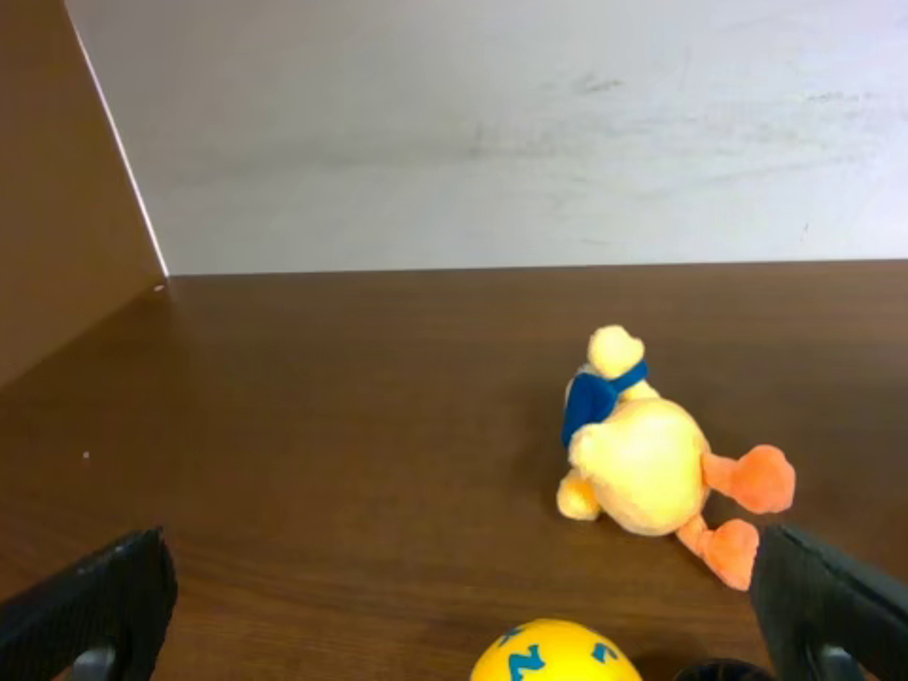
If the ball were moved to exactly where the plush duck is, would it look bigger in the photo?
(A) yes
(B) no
(B) no
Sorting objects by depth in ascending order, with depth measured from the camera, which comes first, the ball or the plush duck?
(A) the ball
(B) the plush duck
(A) the ball
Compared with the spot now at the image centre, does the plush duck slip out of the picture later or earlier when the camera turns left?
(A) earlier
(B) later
(A) earlier
